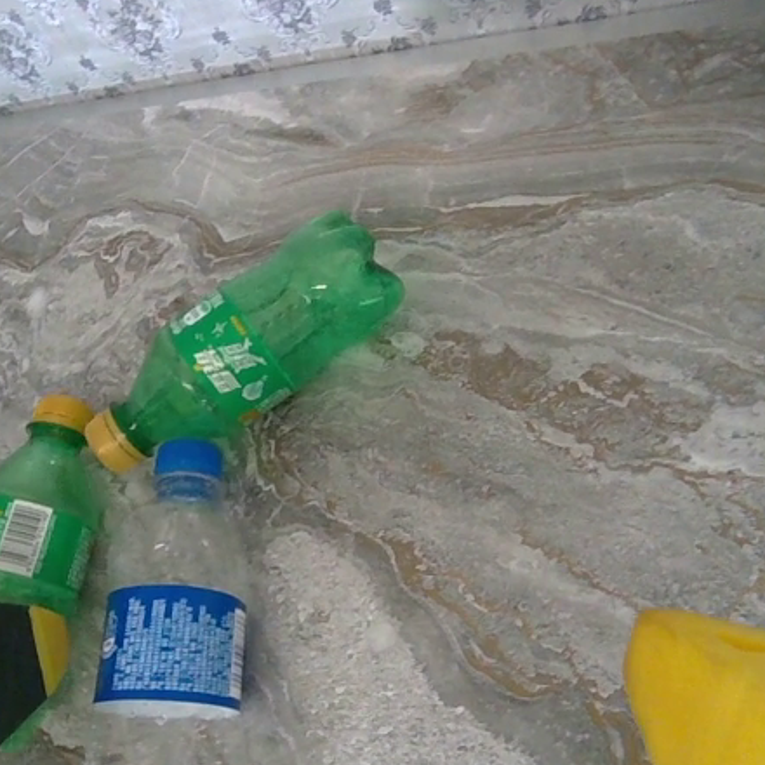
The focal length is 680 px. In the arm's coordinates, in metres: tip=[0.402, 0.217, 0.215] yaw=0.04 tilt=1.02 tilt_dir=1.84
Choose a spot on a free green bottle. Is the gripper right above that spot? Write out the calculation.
Free green bottle: pixel (258, 329)
Spot straight below the gripper: (479, 733)
Error right in the image ≈ -0.061 m
Error up in the image ≈ 0.156 m
Image right, in the arm's axes = (cos(yaw), sin(yaw)) = (cos(0.04), sin(0.04)) = (0.999, 0.040)
Image up, in the arm's axes = (-sin(yaw), cos(yaw)) = (-0.040, 0.999)
Move = error right × image right + error up × image up = -0.061 × (0.999, 0.040) + 0.156 × (-0.040, 0.999) = (-0.067, 0.153) m
New position = tip + move = (0.402, 0.217) + (-0.067, 0.153) = (0.335, 0.370) m
Length of the move = √((-0.067)² + 0.153²) = 0.167 m
Lined up (within 0.02 m)? 0.167 ≥ 0.02, so no
